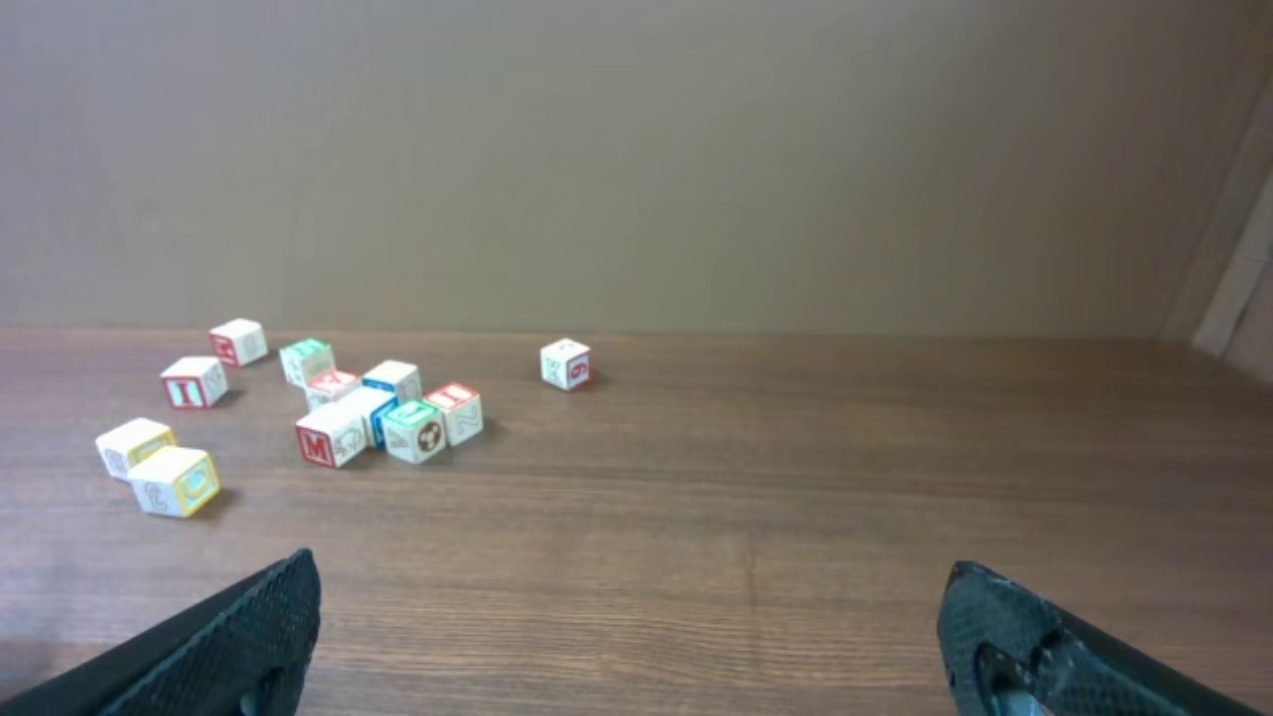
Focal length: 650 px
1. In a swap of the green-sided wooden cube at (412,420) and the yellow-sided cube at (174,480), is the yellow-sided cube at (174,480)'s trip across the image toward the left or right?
right
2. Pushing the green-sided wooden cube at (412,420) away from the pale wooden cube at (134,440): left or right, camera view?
right
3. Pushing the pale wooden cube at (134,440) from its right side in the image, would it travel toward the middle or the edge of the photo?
the edge
